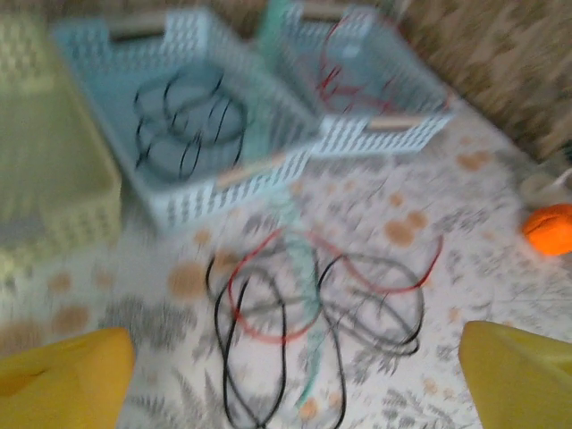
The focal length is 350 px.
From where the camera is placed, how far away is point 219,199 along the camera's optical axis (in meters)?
0.374

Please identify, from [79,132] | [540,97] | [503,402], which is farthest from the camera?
[540,97]

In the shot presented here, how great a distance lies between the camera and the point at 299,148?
1.226 feet

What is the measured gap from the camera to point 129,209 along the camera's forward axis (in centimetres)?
38.1

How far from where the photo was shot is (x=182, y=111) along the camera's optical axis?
1.584 feet

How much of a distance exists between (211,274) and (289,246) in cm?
9.3

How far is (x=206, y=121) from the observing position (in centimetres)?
48.1

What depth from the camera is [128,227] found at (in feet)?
1.210

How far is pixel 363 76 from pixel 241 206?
379mm

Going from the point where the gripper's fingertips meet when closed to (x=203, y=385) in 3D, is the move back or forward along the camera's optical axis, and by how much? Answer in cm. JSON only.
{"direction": "forward", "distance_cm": 20.4}

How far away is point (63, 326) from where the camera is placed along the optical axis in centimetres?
30.1

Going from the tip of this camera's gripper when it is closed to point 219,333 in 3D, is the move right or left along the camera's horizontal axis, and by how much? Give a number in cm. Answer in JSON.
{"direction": "left", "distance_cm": 6.7}

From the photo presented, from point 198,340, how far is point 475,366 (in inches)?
10.86

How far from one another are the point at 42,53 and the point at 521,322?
0.661 m

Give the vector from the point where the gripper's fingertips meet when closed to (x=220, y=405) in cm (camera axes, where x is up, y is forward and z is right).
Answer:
(-12.6, 19.8, -6.0)

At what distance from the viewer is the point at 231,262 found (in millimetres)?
370

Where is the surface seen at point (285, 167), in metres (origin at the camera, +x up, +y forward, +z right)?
(0.055, 0.406, -0.004)

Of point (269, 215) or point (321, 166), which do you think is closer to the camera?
point (269, 215)

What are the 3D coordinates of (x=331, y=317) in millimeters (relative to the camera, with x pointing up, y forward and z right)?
(-105, 358, 43)

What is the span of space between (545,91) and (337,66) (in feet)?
1.209

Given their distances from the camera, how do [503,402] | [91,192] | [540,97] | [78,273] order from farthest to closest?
1. [540,97]
2. [91,192]
3. [78,273]
4. [503,402]

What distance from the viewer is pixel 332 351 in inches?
13.29

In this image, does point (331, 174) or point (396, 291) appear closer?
point (396, 291)

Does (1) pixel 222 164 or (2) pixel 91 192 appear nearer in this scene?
(2) pixel 91 192

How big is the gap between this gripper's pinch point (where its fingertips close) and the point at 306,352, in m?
0.257

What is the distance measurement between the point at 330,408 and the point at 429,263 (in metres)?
0.212

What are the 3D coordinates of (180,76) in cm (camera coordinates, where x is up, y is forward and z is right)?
(21.0, 52.4, -16.5)
